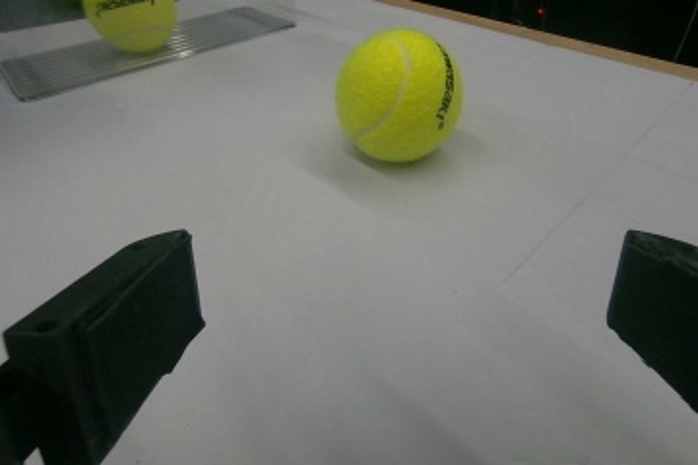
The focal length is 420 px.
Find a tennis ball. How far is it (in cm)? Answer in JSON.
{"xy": [398, 82], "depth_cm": 19.1}
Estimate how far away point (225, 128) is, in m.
0.26
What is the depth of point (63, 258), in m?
0.18
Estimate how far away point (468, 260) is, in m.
0.18
